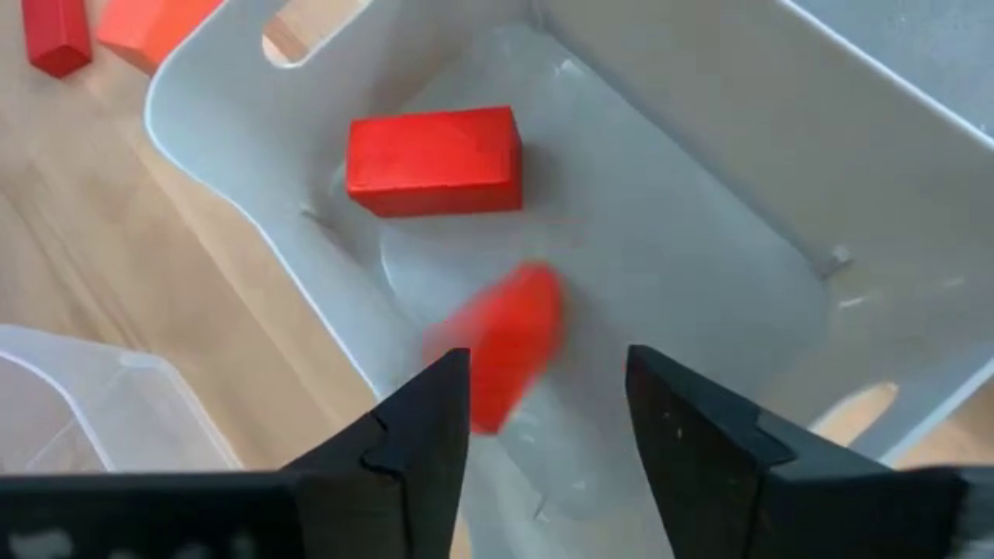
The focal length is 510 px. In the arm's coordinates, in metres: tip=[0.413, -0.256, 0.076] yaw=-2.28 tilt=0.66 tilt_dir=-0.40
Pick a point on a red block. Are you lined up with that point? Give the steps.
Red block: at (497, 361)
Where the gripper would land if lowered vertically: (585, 387)
Offset right in the image ≈ -0.026 m
Offset up in the image ≈ 0.008 m
Image right, in the arm's axes = (cos(yaw), sin(yaw)) = (cos(-2.28), sin(-2.28)) = (-0.651, -0.759)
Image up, in the arm's axes = (-sin(yaw), cos(yaw)) = (0.759, -0.651)
Move = offset right · image right + offset up · image up = -0.026 · (-0.651, -0.759) + 0.008 · (0.759, -0.651) = (0.023, 0.015) m
Target = tip + move = (0.413, -0.256) + (0.023, 0.015) = (0.436, -0.241) m
Length of the move = √(0.023² + 0.015²) = 0.027 m
Lined up (within 0.02 m)? 0.027 ≥ 0.02, so no
